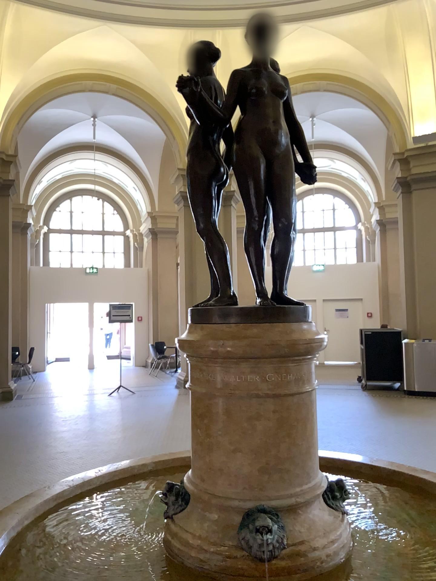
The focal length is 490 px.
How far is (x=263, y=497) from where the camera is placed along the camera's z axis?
1.50 meters

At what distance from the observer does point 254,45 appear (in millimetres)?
1616

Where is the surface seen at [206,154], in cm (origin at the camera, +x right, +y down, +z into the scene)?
(-4, -47, 169)

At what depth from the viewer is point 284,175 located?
5.38ft

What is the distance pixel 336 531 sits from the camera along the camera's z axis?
1.54 metres

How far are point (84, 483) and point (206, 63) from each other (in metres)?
1.84

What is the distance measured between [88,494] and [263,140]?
5.64ft

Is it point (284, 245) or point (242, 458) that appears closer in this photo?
point (242, 458)

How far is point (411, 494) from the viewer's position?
219cm

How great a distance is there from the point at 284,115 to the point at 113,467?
177 cm

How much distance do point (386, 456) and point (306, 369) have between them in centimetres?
109

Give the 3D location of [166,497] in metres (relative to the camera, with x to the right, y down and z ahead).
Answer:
(-0.19, 0.73, 1.69)

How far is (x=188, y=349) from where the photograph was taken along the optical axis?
1.62m

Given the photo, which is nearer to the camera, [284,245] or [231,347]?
[231,347]

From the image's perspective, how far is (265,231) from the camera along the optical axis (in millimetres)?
1596

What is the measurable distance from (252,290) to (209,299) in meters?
0.15

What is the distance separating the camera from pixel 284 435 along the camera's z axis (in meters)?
1.53

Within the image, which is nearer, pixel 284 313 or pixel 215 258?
pixel 284 313

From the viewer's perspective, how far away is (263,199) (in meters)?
1.58

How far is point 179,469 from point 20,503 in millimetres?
800

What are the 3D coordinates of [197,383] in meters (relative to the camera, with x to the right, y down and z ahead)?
(-0.07, 0.31, 1.60)
